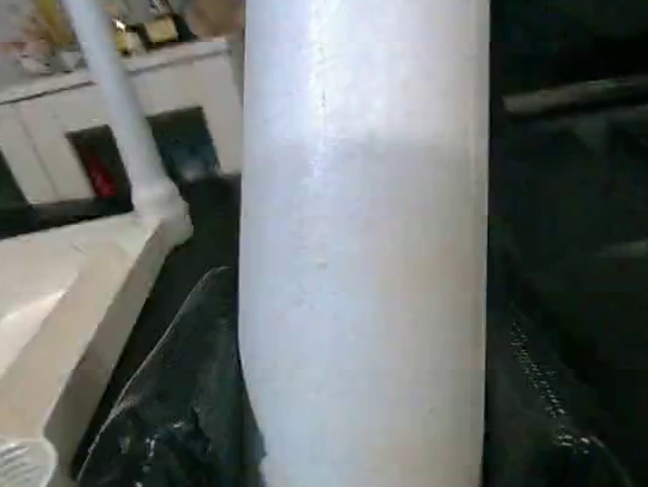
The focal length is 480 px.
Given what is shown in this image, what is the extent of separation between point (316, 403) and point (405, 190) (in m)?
0.034

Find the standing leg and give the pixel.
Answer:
(118, 98)

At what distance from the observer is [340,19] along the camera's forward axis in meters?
0.071

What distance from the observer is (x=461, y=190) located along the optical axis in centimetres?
7.3

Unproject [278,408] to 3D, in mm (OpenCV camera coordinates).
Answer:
(-7, 25, 71)

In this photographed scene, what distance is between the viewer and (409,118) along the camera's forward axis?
7.0cm

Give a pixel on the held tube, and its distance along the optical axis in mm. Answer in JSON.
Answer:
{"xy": [363, 255], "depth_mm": 68}

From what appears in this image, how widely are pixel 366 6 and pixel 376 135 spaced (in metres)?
0.019

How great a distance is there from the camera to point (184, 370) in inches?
2.66

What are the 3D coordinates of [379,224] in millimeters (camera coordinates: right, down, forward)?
(8, -3, 68)

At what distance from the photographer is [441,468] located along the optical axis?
0.069 m

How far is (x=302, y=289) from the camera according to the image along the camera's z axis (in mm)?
70

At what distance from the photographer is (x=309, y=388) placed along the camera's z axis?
2.71 inches

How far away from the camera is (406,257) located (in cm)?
6.9

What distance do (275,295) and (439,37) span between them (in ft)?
0.151

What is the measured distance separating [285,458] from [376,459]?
14 mm
